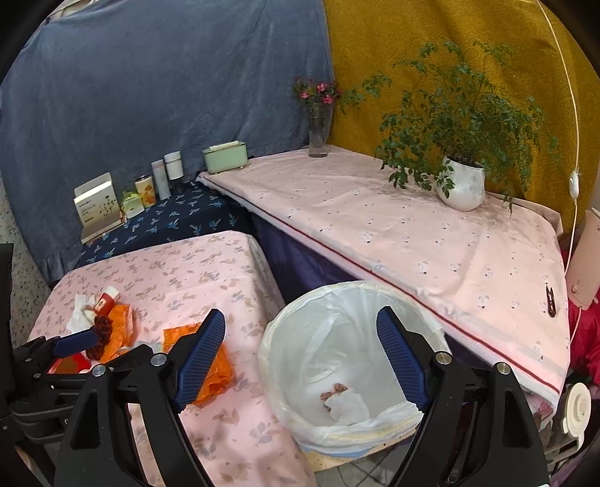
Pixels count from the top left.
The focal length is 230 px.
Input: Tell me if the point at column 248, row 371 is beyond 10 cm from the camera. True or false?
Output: True.
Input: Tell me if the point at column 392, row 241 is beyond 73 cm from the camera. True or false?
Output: False.
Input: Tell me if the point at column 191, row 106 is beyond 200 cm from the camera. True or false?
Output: False.
